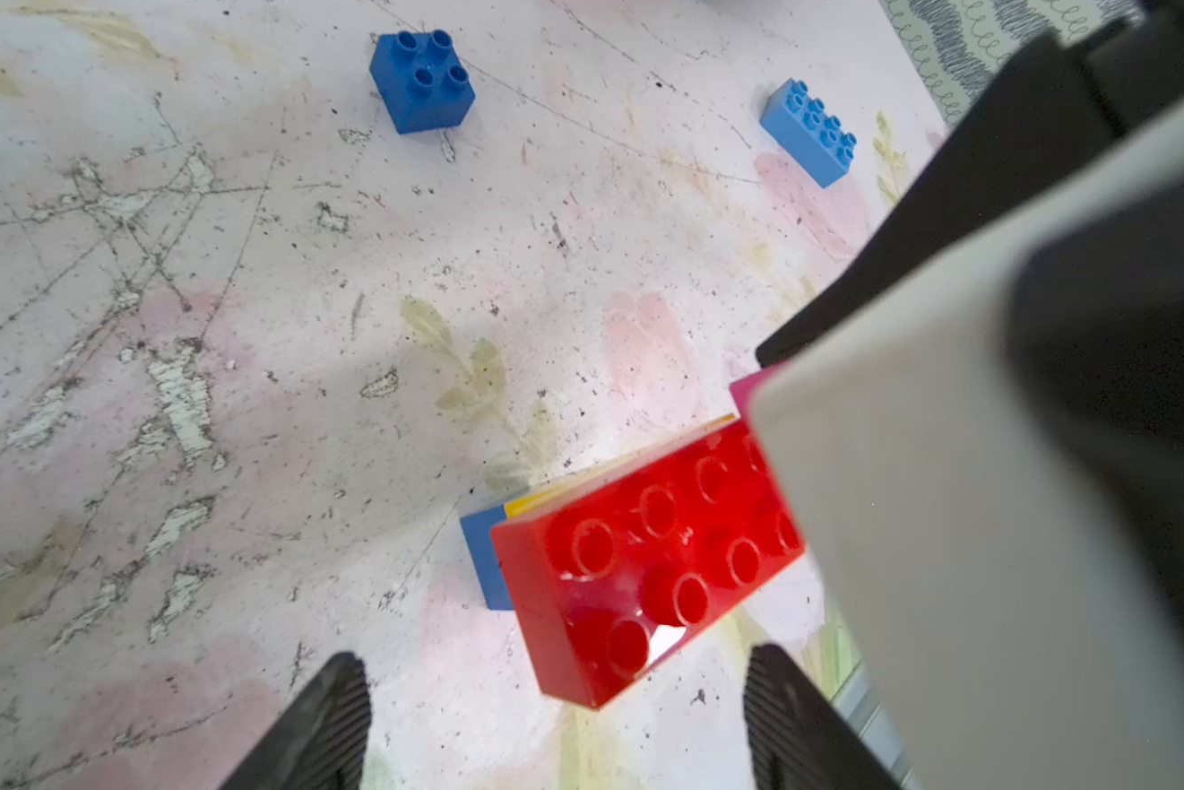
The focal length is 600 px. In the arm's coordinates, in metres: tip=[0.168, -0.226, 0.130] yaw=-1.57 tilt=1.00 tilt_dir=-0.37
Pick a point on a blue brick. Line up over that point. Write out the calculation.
Blue brick: pixel (418, 71)
Spot straight below the gripper: (375, 663)
Error right in the image ≈ -0.014 m (measured parallel to the ground, though from here the point appears right of the landing spot)
Error up in the image ≈ 0.201 m
Image right, in the arm's axes = (cos(yaw), sin(yaw)) = (cos(-1.57), sin(-1.57)) = (0.001, -1.000)
Image up, in the arm's axes = (-sin(yaw), cos(yaw)) = (1.000, 0.001)
Move = error right × image right + error up × image up = -0.014 × (0.001, -1.000) + 0.201 × (1.000, 0.001) = (0.201, 0.014) m
New position = tip + move = (0.168, -0.226) + (0.201, 0.014) = (0.369, -0.212) m
Length of the move = √(0.201² + 0.014²) = 0.201 m
Lined up before the move (within 0.02 m)? 0.201 ≥ 0.02, so no
